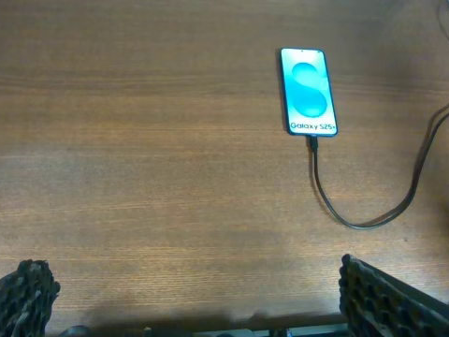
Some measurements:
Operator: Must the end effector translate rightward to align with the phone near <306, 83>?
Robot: Yes
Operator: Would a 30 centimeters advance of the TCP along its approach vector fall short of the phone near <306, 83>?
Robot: Yes
